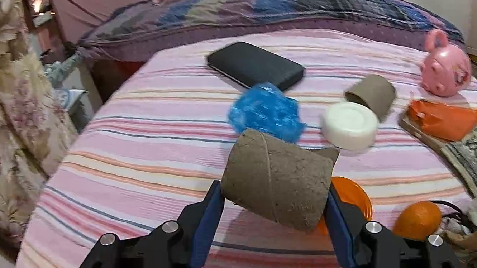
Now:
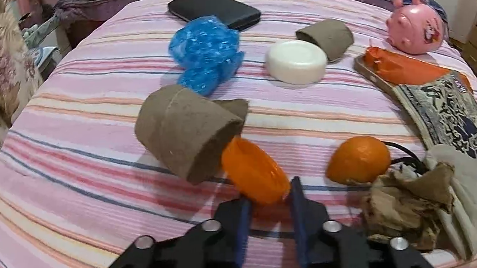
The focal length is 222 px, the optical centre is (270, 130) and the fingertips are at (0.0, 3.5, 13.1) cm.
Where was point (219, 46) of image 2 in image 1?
[284, 120]
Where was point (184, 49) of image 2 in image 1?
[246, 122]
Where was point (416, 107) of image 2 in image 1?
[463, 162]
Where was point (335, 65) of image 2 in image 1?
[384, 124]
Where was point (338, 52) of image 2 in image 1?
[384, 109]
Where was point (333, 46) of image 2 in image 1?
[379, 104]
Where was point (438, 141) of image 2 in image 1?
out of view
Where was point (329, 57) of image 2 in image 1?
[379, 118]
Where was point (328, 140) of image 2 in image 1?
[390, 205]
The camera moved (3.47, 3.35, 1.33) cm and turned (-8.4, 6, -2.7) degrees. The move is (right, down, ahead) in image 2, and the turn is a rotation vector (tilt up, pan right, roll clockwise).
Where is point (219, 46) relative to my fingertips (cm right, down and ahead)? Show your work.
Same point in image 1: (284, 120)
Lens distortion: too large to triangulate
Depth ~ 17.0 cm
Right of the camera ~ -4.2 cm
Down from the camera ~ -6.9 cm
From the fingertips = (right, down, depth) - fingertips = (-4.2, -6.9, 17.0) - (0.0, 3.5, 13.1) = (-4.2, -10.4, 3.9) cm
Would closing now pinch that exact spot? no
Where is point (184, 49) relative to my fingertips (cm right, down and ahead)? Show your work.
Same point in image 1: (246, 122)
Lens distortion: too large to triangulate
Depth ~ 16.8 cm
Right of the camera ~ -7.2 cm
Down from the camera ~ -6.8 cm
From the fingertips = (right, down, depth) - fingertips = (-7.2, -6.8, 16.8) - (0.0, 3.5, 13.1) = (-7.2, -10.3, 3.7) cm
Would closing now pinch that exact spot? no
